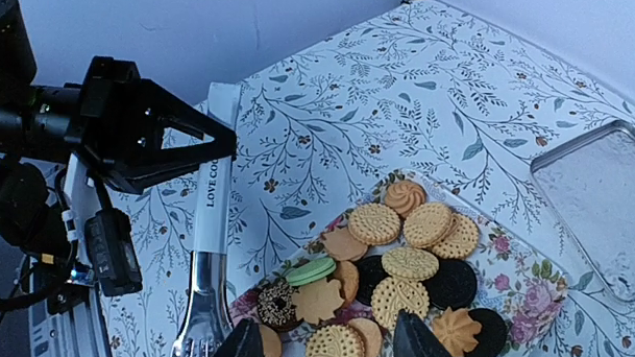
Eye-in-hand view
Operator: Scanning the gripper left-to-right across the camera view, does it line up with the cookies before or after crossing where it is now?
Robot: After.
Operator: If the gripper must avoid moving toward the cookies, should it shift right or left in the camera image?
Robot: Left.
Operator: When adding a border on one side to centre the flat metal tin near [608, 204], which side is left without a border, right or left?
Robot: Left.
